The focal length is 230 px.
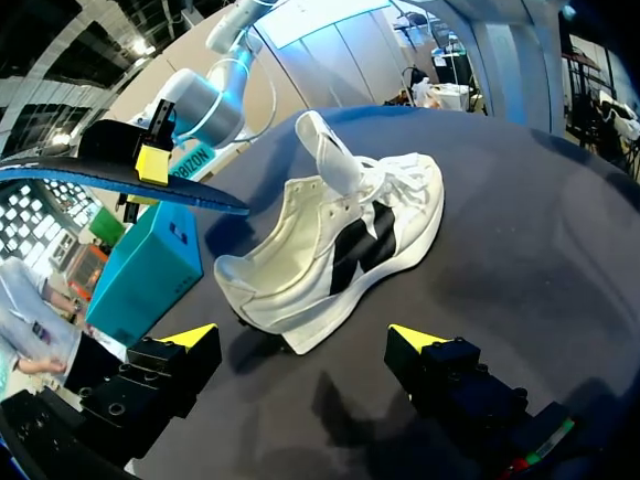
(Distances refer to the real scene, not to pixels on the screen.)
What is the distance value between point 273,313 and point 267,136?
3.018 ft

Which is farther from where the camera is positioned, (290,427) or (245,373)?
(245,373)

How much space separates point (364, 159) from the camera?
22.6 centimetres

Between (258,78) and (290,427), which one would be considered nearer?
(290,427)

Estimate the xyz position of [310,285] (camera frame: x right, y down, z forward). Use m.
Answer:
(-0.008, 0.037, 0.191)

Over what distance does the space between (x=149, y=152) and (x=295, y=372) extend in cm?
24.5

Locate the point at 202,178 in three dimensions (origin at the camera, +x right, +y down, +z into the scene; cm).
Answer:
(-89.4, -47.8, 158.3)

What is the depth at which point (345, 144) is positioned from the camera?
51.2 centimetres

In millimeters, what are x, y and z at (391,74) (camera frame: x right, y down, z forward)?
(896, -1988, 2206)

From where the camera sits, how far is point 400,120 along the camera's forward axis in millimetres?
475

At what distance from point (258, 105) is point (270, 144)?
140.3 cm

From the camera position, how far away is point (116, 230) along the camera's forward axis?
13.243 feet

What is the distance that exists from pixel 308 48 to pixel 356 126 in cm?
195.4

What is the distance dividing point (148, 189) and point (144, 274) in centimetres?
34.1

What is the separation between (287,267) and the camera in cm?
23.7

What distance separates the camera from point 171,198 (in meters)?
0.123

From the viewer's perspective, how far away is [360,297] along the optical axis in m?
0.245

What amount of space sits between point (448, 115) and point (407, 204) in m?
0.355

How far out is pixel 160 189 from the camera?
4.85 inches

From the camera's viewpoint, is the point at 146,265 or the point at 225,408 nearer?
the point at 225,408

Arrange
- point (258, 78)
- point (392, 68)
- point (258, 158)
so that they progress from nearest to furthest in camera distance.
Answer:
1. point (258, 158)
2. point (258, 78)
3. point (392, 68)

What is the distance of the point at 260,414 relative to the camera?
19.3cm

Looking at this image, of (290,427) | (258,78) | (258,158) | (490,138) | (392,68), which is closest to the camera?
(290,427)
